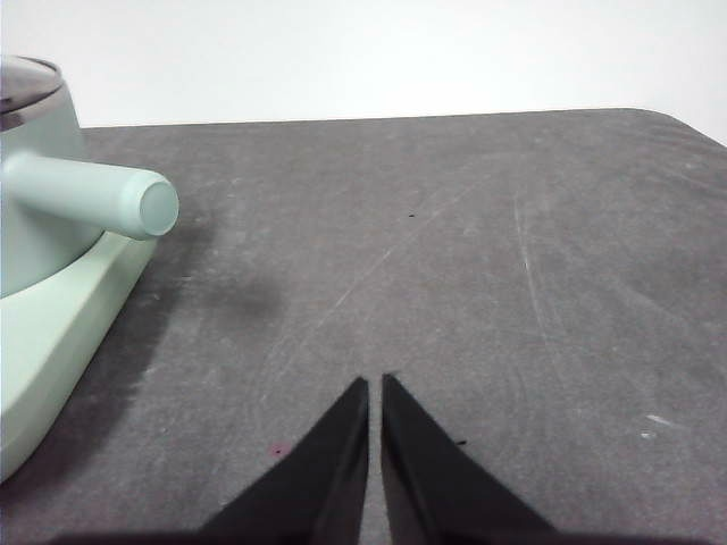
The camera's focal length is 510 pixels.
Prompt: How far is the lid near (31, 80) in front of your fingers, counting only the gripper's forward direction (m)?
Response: 0.187 meters

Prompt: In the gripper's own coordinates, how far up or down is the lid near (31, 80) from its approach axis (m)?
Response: up: 0.068 meters

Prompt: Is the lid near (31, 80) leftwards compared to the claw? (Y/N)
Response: Y

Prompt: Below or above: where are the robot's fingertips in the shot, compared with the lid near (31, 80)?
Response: below

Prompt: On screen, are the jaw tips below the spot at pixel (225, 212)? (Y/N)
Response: Y

